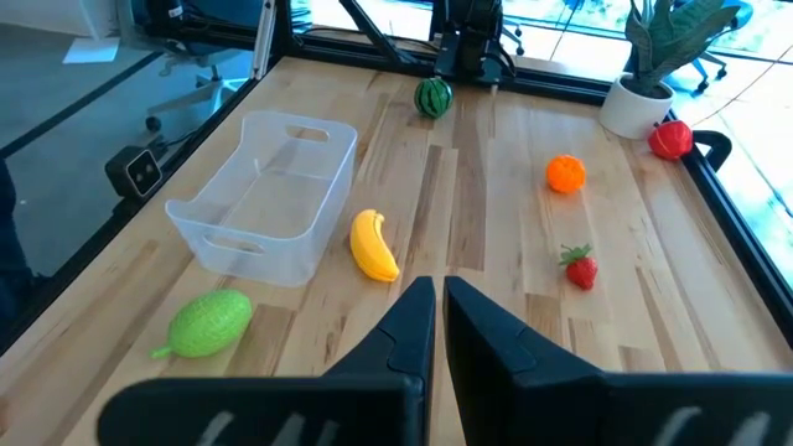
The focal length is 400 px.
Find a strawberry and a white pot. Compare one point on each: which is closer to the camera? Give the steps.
Strawberry: pixel (582, 265), depth: about 43.6 cm
White pot: pixel (632, 112), depth: about 65.5 cm
Depths: 43.6 < 65.5
Closer to the camera: strawberry
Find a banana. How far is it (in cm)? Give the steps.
Location: (373, 255)
Edge pixels: (361, 212), (381, 280)
Size in pixels = sqrt((381 - 361)^2 + (280 - 212)^2) = 71 px
Physical size: about 7.9 cm
Depth = focal length * physical size / size in pixels = 400 * 7.9 / 71 = 44.5 cm
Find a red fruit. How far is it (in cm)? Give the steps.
Location: (670, 140)
Edge pixels: (663, 123), (679, 156)
Size in pixels = sqrt((679 - 663)^2 + (156 - 123)^2) = 37 px
Physical size: about 5.8 cm
Depth = focal length * physical size / size in pixels = 400 * 5.8 / 37 = 62.7 cm
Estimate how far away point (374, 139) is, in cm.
60.6
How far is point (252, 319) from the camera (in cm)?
37.7
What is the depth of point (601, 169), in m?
0.611
